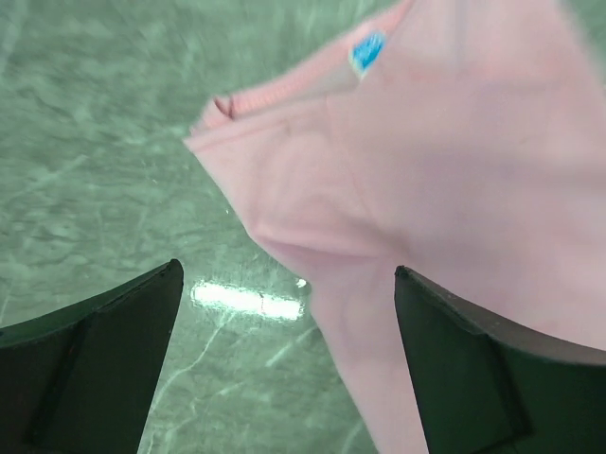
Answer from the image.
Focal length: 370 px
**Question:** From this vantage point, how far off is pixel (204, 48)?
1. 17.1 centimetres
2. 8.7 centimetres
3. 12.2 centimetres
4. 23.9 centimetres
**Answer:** 4

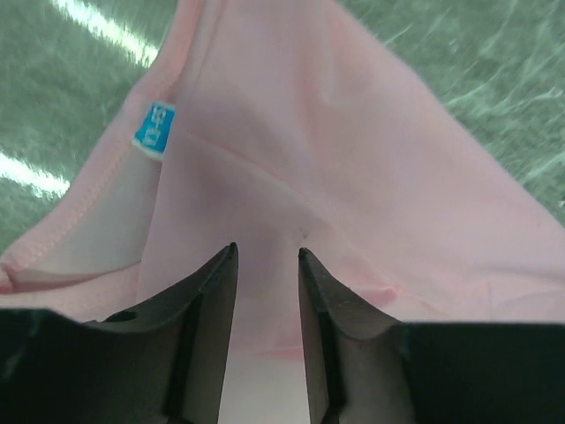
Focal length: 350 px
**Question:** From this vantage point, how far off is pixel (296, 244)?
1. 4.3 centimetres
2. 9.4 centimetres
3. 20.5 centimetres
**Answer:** 3

